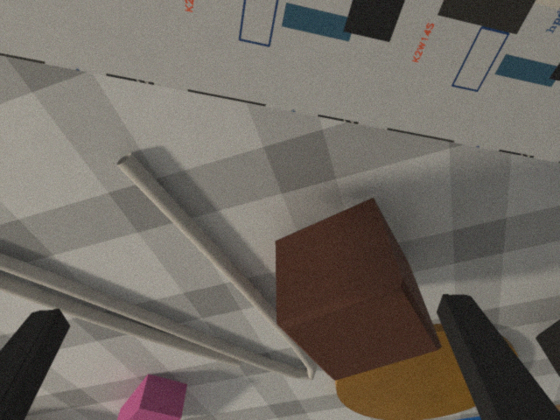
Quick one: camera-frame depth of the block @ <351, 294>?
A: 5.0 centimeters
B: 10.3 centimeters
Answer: B
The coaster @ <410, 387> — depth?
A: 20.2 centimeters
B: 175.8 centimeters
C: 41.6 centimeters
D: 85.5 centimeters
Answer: A
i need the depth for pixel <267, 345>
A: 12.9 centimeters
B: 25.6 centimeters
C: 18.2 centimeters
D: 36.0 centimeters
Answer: C
